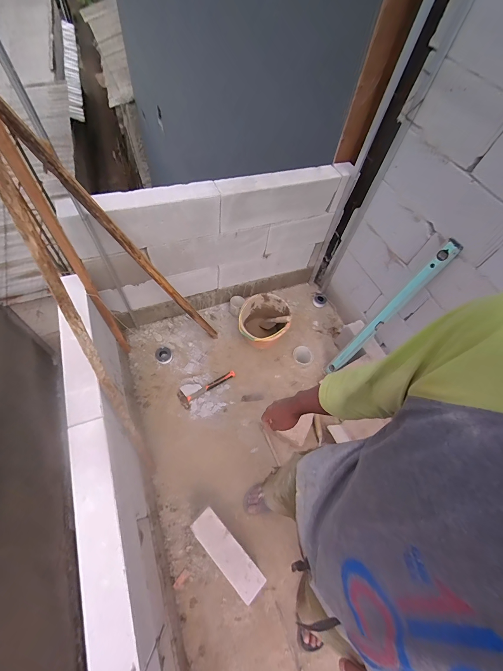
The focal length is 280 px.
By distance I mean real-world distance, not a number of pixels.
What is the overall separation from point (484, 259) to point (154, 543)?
5.096ft

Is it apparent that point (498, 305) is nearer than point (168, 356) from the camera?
Yes

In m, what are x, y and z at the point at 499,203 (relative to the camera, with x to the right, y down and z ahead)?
(0.839, -0.445, 0.958)

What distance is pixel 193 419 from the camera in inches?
58.05

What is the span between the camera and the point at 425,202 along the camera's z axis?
1.117 m

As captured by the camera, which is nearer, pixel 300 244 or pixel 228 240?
pixel 228 240

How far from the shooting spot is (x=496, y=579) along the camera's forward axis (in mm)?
183

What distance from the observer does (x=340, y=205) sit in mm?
1513

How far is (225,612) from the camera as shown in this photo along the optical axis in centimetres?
112.4

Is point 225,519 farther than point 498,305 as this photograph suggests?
Yes

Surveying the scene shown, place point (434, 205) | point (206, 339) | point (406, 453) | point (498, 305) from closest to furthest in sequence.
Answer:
point (498, 305)
point (406, 453)
point (434, 205)
point (206, 339)

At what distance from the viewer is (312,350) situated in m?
1.803

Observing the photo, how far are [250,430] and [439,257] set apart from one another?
1.162 m

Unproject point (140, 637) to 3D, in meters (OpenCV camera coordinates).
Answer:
(-0.266, 0.725, 0.681)

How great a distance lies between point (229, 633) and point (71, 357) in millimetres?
1208

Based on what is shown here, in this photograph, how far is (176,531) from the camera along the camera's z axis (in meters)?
1.243

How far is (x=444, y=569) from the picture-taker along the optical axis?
0.217m

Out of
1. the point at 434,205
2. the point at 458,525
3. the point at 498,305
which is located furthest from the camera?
the point at 434,205

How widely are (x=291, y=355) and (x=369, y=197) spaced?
93.7 centimetres

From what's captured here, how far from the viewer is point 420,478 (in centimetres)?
24.2

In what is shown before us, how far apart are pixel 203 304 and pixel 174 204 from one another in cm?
74.9

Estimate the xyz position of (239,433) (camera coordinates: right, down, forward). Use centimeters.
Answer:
(-6.4, 51.2, 148.7)

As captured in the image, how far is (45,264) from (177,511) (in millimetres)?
1152
